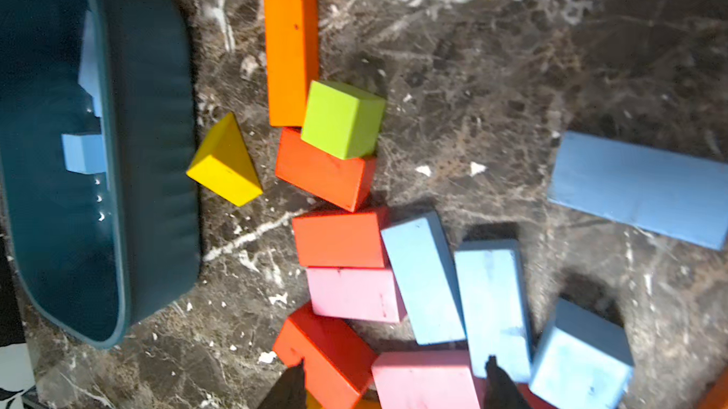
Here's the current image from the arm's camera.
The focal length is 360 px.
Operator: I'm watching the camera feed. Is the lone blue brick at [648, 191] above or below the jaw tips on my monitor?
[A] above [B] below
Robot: A
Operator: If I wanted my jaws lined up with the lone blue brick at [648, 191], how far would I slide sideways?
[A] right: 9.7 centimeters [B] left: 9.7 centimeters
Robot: A
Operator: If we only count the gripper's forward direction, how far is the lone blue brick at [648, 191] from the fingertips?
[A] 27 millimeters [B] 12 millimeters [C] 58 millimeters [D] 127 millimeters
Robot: C
